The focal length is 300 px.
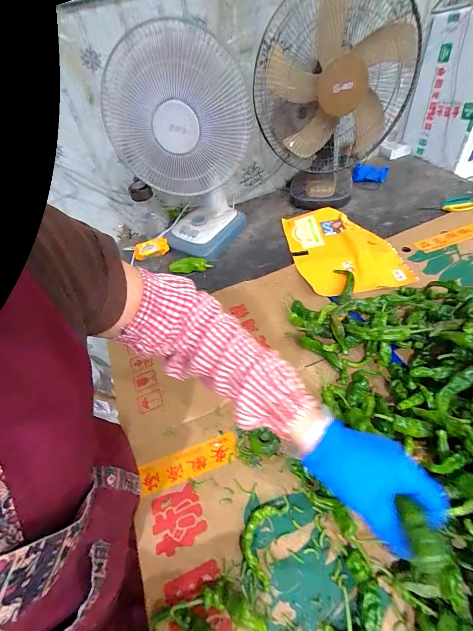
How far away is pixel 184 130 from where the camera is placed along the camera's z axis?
62.0 cm

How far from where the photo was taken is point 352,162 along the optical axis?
0.999 m

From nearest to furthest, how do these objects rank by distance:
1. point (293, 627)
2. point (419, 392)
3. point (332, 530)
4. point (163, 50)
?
1. point (293, 627)
2. point (332, 530)
3. point (419, 392)
4. point (163, 50)

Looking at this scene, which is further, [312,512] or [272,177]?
[272,177]

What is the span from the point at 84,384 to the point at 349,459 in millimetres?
259

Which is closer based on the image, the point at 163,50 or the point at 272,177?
the point at 163,50

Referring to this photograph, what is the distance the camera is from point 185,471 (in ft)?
1.649

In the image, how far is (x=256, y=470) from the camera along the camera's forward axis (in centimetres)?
48.7

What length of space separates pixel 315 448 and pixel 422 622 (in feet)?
0.861

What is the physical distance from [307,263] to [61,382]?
66.4 cm

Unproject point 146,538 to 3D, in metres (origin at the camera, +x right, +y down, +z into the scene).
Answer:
(-0.134, 0.332, 0.445)

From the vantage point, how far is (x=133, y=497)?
431 mm

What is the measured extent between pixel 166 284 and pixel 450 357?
0.467 meters

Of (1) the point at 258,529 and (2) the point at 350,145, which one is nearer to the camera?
(1) the point at 258,529

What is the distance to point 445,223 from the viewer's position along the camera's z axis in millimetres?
761

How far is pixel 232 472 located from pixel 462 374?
387 mm

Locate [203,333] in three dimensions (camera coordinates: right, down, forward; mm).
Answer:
(-39, 21, 359)

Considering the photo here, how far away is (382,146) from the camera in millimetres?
1025

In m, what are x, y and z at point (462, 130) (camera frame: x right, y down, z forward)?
(0.645, -0.526, 0.851)

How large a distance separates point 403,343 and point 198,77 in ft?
2.329

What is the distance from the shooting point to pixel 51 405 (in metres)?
0.234

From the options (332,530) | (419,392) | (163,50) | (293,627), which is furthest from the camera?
(163,50)

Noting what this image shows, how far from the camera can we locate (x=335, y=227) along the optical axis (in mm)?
860
